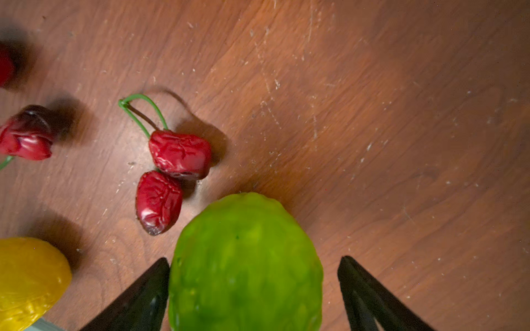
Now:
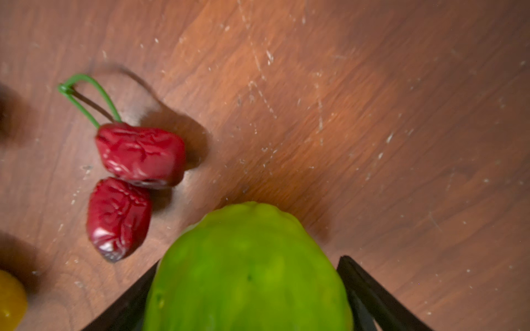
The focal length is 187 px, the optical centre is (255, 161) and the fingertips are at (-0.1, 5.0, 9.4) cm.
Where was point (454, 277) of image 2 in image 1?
[428, 265]
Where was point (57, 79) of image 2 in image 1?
[117, 96]
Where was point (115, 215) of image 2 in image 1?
[158, 199]
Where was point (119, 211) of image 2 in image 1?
[161, 196]
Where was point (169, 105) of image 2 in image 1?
[200, 117]
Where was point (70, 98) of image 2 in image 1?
[126, 110]
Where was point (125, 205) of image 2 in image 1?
[165, 192]
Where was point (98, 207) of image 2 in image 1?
[146, 192]
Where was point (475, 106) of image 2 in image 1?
[434, 124]
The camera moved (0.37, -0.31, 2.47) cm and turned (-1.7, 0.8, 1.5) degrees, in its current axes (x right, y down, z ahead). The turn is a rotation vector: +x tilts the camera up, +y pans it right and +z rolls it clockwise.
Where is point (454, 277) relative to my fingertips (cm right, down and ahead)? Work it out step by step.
In image 1: (428, 265)
Lens distortion: small
Corrected for the turn = (428, 265) rotated by (1.7, -0.8, -1.5) degrees = (423, 252)
Shift in x = 423 - 454 = -31 px
Pixels from centre = 423 - 255 = 168 px
Depth = (focal length · move right - pixels from centre · move ahead) / shift = (187 · 0.37 - 168 · 2.47) / (-31) = (69.19 - 414.96) / (-31) = -345.77 / (-31) = 11.2 cm
Right of the camera ≈ 12.1 cm
Down from the camera ≈ 6.6 cm
Offset = (right, down, depth) - fingertips = (12.1, 6.6, 11.2) - (-0.1, 5.0, 9.4) = (12.2, 1.6, 1.8) cm
Between the fingers? no
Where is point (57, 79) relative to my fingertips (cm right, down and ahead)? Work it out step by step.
In image 1: (117, 96)
Lens distortion: small
Corrected for the turn = (117, 96) rotated by (1.7, -0.8, -1.5) degrees = (110, 93)
Shift in x = 110 - 57 = 53 px
Pixels from centre = 110 - 255 = -145 px
Depth = (focal length · move right - pixels from centre · move ahead) / shift = (187 · 0.37 - (-145) · 2.47) / 53 = (69.19 - (-358.15)) / 53 = 427.34 / 53 = 8.1 cm
Right of the camera ≈ -8.6 cm
Down from the camera ≈ -3.3 cm
Offset = (right, down, depth) - fingertips = (-8.6, -3.3, 8.1) - (-0.1, 5.0, 9.4) = (-8.5, -8.3, -1.3) cm
Between the fingers? no
